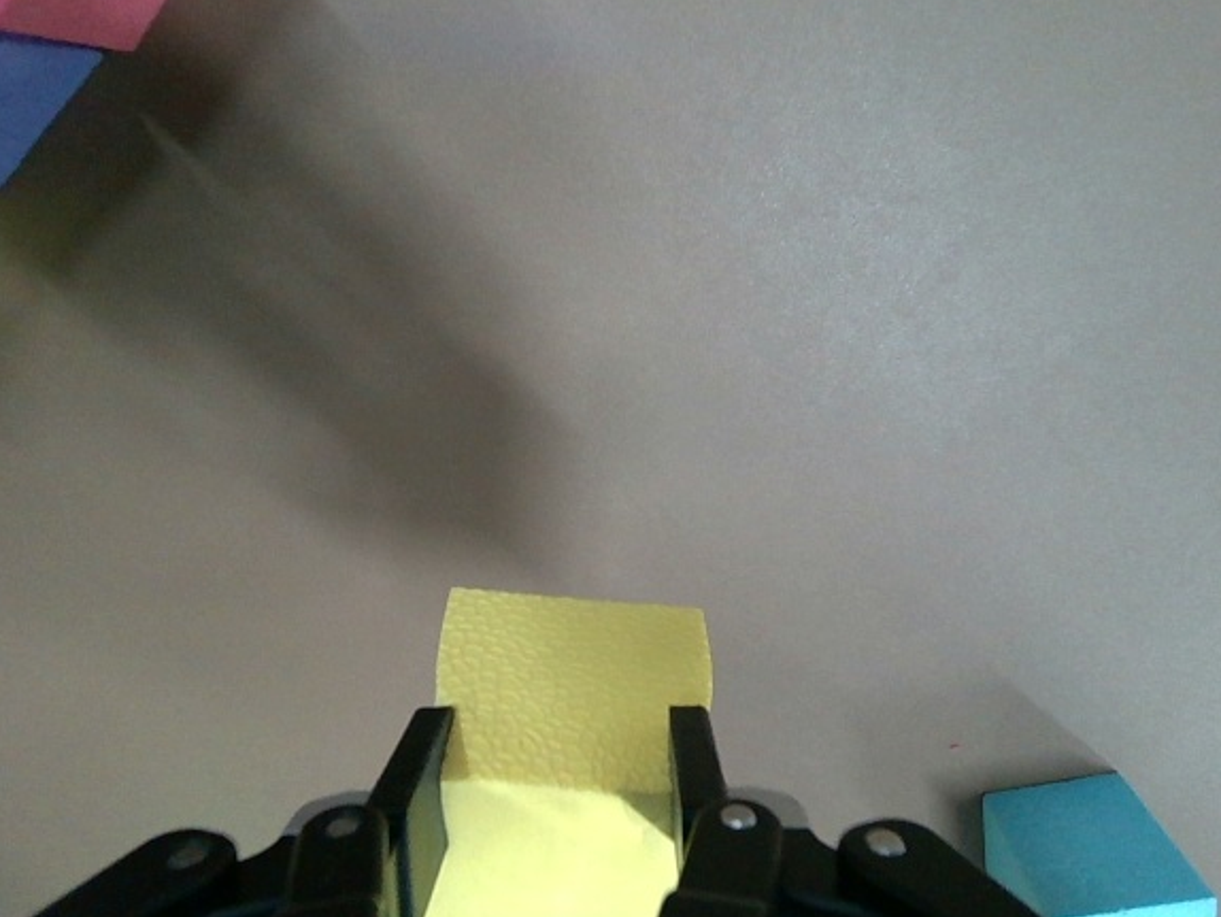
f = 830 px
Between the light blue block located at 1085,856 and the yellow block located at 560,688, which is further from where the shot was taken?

the light blue block

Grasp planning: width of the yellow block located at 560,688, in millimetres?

53 millimeters

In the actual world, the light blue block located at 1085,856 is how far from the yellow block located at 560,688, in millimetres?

269 millimeters

